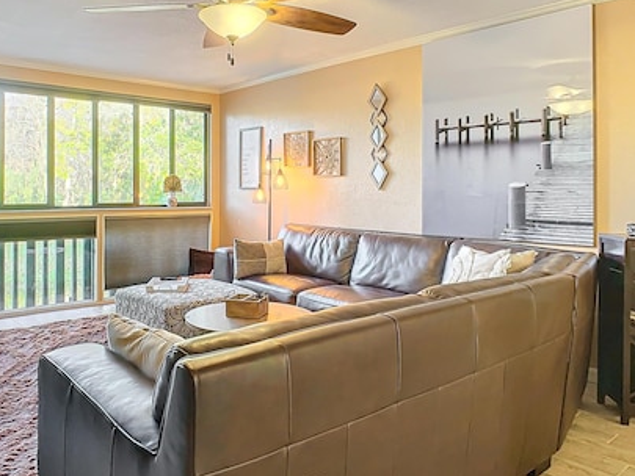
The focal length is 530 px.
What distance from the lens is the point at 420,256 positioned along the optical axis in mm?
4138

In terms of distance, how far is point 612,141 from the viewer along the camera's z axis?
3.49m

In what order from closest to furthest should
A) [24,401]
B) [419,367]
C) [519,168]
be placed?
[419,367] < [24,401] < [519,168]

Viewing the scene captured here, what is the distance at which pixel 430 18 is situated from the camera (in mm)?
3785

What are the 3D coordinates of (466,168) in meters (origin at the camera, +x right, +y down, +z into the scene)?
(1.09, -0.53, 4.11)

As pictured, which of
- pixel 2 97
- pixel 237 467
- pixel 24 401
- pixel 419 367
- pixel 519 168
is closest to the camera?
pixel 237 467

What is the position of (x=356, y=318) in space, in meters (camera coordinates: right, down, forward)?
(0.10, 0.22, 1.54)

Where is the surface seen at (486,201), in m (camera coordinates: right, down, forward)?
(1.20, -0.28, 4.02)

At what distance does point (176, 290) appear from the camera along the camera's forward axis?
3.90 meters

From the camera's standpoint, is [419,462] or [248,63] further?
[248,63]

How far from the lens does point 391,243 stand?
4344 mm

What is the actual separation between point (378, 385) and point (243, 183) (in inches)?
187

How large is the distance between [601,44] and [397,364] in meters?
2.92

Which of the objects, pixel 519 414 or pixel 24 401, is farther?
pixel 24 401

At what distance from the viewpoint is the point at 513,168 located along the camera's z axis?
12.7ft

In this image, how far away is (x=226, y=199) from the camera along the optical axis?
632cm

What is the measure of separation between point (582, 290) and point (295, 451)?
1919mm

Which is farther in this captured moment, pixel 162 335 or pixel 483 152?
pixel 483 152

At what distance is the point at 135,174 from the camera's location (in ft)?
18.5

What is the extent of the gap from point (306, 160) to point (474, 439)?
374 cm

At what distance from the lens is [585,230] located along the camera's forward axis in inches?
142

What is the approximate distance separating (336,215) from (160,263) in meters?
2.12

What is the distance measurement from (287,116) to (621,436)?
3826 mm
